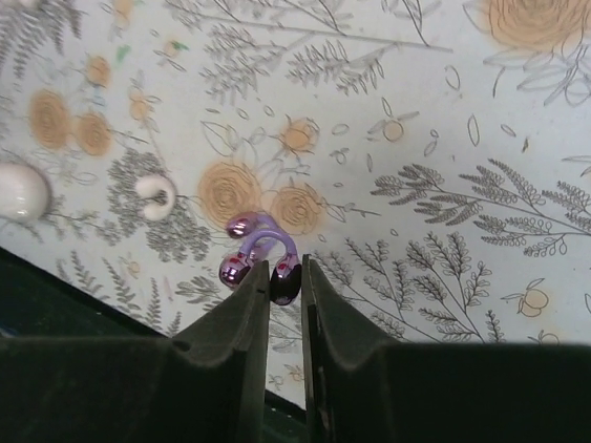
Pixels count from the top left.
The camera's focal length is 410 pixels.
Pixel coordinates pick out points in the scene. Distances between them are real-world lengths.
The direct distance between the spot at pixel (323,109) and the spot at pixel (376,125) works out to 0.027 m.
From the lens, the spot at pixel (347,288) is about 0.218 m away.
From the lens, the spot at pixel (217,101) is about 0.224 m away.
The camera sees the spot at pixel (323,109) at a depth of 0.203 m.
The distance from the camera to the spot at pixel (216,302) is 0.254 m.
Looking through the camera, the spot at pixel (290,38) is about 0.202 m away.
Of the spot at pixel (376,125) and the spot at pixel (54,71), the one sitting further away is the spot at pixel (54,71).
